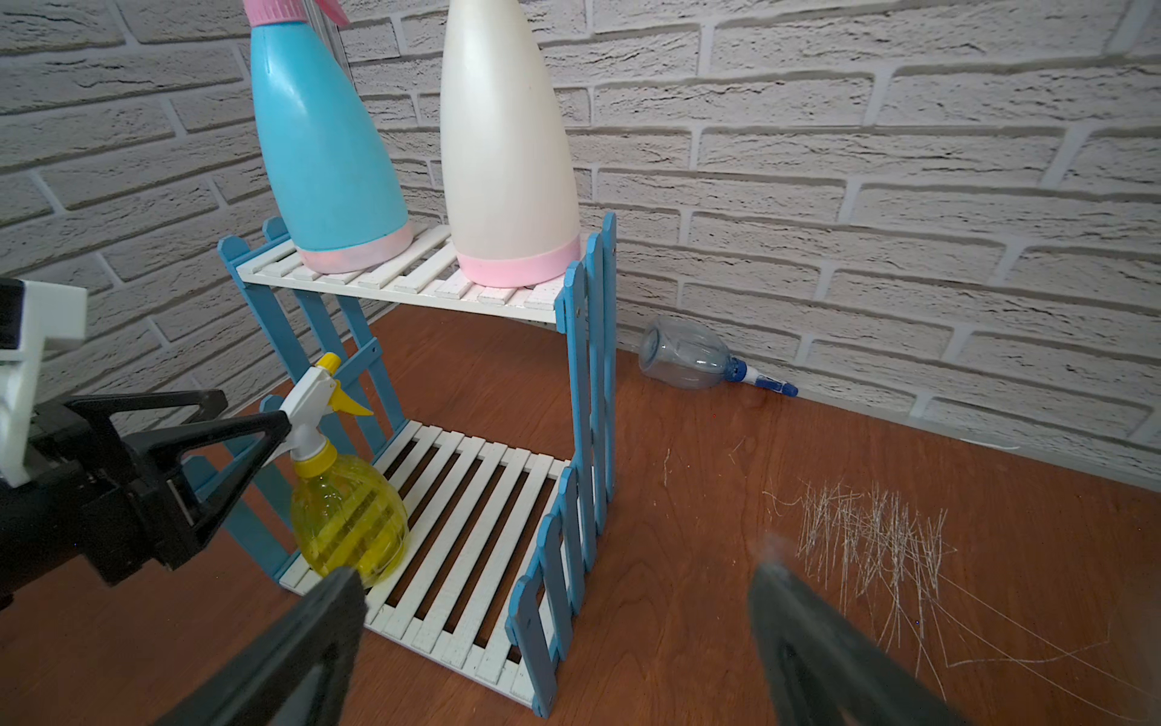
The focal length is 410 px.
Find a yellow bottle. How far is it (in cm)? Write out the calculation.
Pixel: (348, 515)
Edges: (299, 380), (372, 585)
Span in the image = sqrt((372 - 299)^2 + (585 - 380)^2) = 218 px
Real span: about 19.4 cm
Distance from the camera = focal length * real span / span in the image = 410 * 19.4 / 218 = 36.5 cm
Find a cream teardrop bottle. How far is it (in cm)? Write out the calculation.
Pixel: (510, 185)
Edges: (441, 148), (565, 133)
Span in the image = sqrt((565 - 441)^2 + (148 - 133)^2) = 125 px
Real span: about 7.2 cm
Distance from the camera = focal length * real span / span in the image = 410 * 7.2 / 125 = 23.6 cm
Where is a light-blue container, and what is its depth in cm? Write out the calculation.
Pixel: (324, 155)
Edges: (261, 149), (367, 112)
Span in the image = sqrt((367 - 261)^2 + (149 - 112)^2) = 112 px
Real span: about 7.0 cm
Distance from the camera = focal length * real span / span in the image = 410 * 7.0 / 112 = 25.6 cm
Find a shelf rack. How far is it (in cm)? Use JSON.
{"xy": [421, 278], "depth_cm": 28.3}
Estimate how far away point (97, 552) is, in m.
0.20
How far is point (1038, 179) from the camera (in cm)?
37.1
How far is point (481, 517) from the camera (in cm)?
44.1
